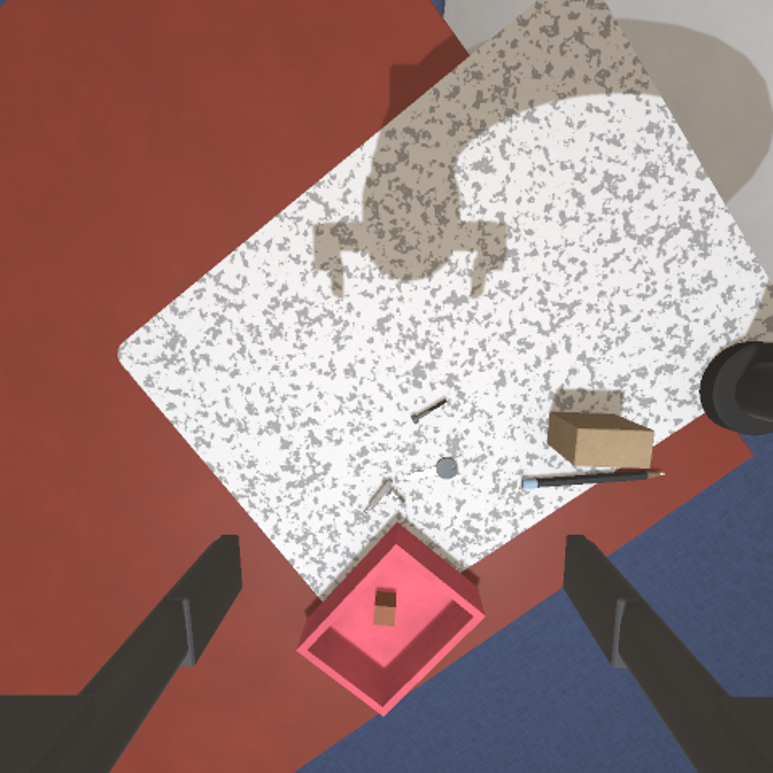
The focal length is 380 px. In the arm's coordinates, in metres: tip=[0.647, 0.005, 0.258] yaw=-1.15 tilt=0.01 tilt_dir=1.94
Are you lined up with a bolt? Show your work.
Bolt: at (427, 411)
Spot straight below the gripper: (404, 401)
Gap right in the picture ≈ 0.022 m
Gap up in the picture ≈ -0.009 m
Picture right, in the arm's axes = (cos(yaw), sin(yaw)) = (cos(-1.15), sin(-1.15)) = (0.408, -0.913)
Picture up, in the arm's axes = (-sin(yaw), cos(yaw)) = (0.913, 0.408)
Move = gap right × picture right + gap up × picture up = 0.022 × (0.408, -0.913) + (-0.009) × (0.913, 0.408) = (0.001, -0.024) m
New position = tip + move = (0.647, 0.005) + (0.001, -0.024) = (0.648, -0.019) m
Length of the move = √(0.001² + (-0.024)²) = 0.024 m
Lined up (within 0.02 m)? 0.024 ≥ 0.02, so no
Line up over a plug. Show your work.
Plug: at (379, 495)
Spot straight below the gripper: (404, 401)
Gap right in the picture ≈ -0.027 m
Gap up in the picture ≈ -0.096 m
Picture right, in the arm's axes = (cos(yaw), sin(yaw)) = (cos(-1.15), sin(-1.15)) = (0.408, -0.913)
Picture up, in the arm's axes = (-sin(yaw), cos(yaw)) = (0.913, 0.408)
Move = gap right × picture right + gap up × picture up = -0.027 × (0.408, -0.913) + (-0.096) × (0.913, 0.408) = (-0.099, -0.015) m
New position = tip + move = (0.647, 0.005) + (-0.099, -0.015) = (0.548, -0.010) m
Length of the move = √((-0.099)² + (-0.015)²) = 0.100 m
Lined up before the move (within 0.02 m)? 0.100 ≥ 0.02, so no
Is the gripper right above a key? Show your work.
Key: at (438, 469)
Spot straight below the gripper: (404, 401)
Gap right in the picture ≈ 0.035 m
Gap up in the picture ≈ -0.071 m
Picture right, in the arm's axes = (cos(yaw), sin(yaw)) = (cos(-1.15), sin(-1.15)) = (0.408, -0.913)
Picture up, in the arm's axes = (-sin(yaw), cos(yaw)) = (0.913, 0.408)
Move = gap right × picture right + gap up × picture up = 0.035 × (0.408, -0.913) + (-0.071) × (0.913, 0.408) = (-0.051, -0.061) m
New position = tip + move = (0.647, 0.005) + (-0.051, -0.061) = (0.596, -0.056) m
Length of the move = √((-0.051)² + (-0.061)²) = 0.080 m
Lined up (within 0.02 m)? 0.080 ≥ 0.02, so no
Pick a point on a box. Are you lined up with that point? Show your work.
Box: at (599, 440)
Spot straight below the gripper: (404, 401)
Gap right in the picture ≈ 0.166 m
Gap up in the picture ≈ -0.022 m
Picture right, in the arm's axes = (cos(yaw), sin(yaw)) = (cos(-1.15), sin(-1.15)) = (0.408, -0.913)
Picture up, in the arm's axes = (-sin(yaw), cos(yaw)) = (0.913, 0.408)
Move = gap right × picture right + gap up × picture up = 0.166 × (0.408, -0.913) + (-0.022) × (0.913, 0.408) = (0.048, -0.161) m
New position = tip + move = (0.647, 0.005) + (0.048, -0.161) = (0.695, -0.156) m
Length of the move = √(0.048² + (-0.161)²) = 0.168 m
Lined up (within 0.02 m)? 0.168 ≥ 0.02, so no
